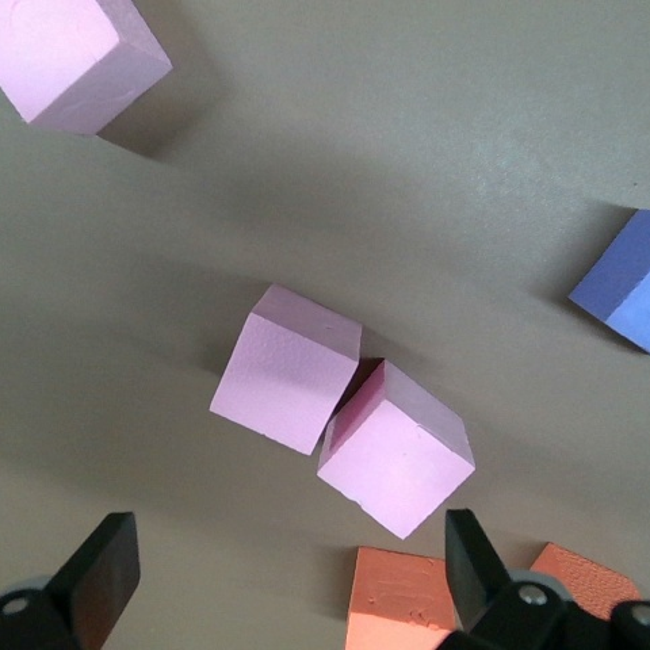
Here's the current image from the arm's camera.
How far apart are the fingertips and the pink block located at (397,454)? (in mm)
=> 118 millimeters
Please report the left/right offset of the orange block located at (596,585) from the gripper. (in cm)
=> 18 centimeters to the right
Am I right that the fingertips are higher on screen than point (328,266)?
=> no
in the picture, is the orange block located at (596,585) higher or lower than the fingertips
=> lower
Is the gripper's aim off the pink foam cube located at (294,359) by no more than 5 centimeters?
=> yes
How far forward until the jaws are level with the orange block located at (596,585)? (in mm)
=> 139 millimeters
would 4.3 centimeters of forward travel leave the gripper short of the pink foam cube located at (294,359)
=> yes
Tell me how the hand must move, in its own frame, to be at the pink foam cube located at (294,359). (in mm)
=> 4 millimeters to the left, 32 millimeters up, 101 millimeters forward
